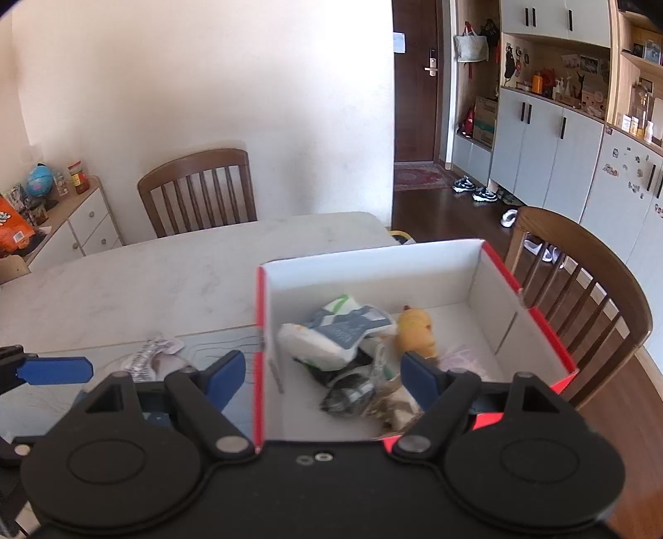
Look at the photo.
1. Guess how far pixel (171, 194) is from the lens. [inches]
43 inches, roughly.
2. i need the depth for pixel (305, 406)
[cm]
32 centimeters from the camera.
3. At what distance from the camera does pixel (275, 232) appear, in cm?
Depth: 60 centimeters.
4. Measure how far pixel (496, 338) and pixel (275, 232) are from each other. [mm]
Approximately 439 millimeters.
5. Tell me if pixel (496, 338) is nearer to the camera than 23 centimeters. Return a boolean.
false
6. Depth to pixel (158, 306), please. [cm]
I'd say 46 centimeters.
